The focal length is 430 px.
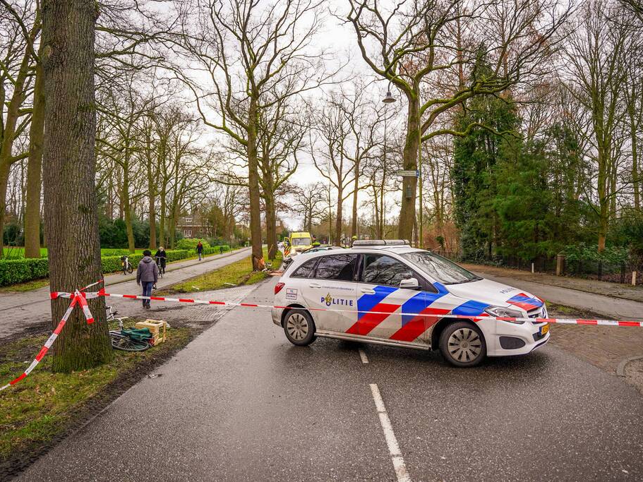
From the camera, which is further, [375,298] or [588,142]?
[588,142]

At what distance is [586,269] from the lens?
19.1m

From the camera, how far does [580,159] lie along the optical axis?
20.7 meters

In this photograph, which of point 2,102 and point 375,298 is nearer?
point 375,298

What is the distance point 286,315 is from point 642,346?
5921 mm

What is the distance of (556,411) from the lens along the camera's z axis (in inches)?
174

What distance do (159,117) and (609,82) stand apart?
19377mm

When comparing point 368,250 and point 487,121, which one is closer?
point 368,250

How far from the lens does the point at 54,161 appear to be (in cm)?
565

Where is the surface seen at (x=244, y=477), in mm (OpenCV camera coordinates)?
(-579, 1777, 3253)

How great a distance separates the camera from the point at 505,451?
3.62m

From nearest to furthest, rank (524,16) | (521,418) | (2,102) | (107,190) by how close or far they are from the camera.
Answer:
(521,418) < (524,16) < (2,102) < (107,190)

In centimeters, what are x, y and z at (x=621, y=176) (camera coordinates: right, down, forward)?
(1294, -277, 1893)

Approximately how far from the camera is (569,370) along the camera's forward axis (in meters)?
5.79

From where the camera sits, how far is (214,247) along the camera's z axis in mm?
58322

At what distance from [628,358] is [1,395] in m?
8.36

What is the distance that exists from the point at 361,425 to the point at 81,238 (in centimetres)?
431

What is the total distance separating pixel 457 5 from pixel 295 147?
17792mm

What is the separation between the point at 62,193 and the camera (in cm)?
566

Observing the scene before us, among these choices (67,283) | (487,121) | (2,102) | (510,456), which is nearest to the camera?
(510,456)

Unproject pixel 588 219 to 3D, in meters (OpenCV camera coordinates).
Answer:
(12.75, -1.04, 20.94)

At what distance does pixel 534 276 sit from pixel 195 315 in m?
16.3

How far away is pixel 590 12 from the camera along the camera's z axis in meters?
18.2
